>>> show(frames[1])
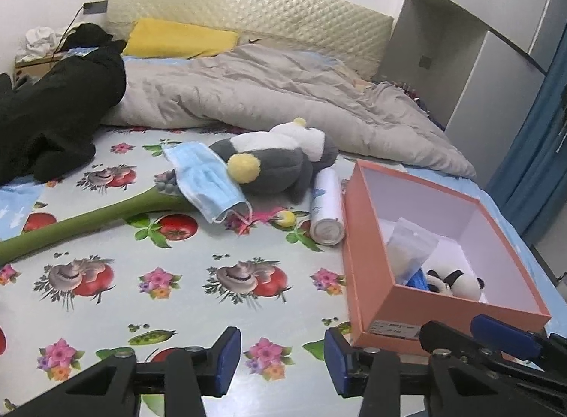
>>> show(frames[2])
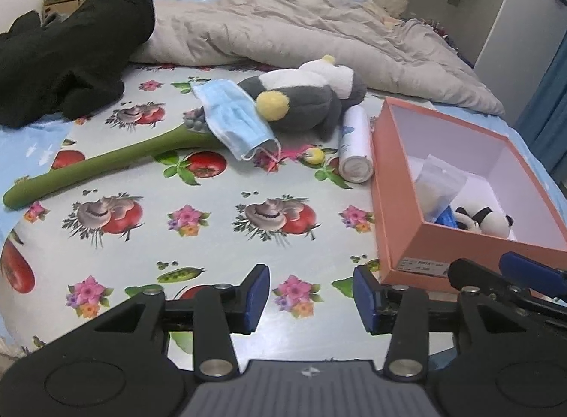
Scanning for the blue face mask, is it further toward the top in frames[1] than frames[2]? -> no
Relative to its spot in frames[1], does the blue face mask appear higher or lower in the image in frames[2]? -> higher
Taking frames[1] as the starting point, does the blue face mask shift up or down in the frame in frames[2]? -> up
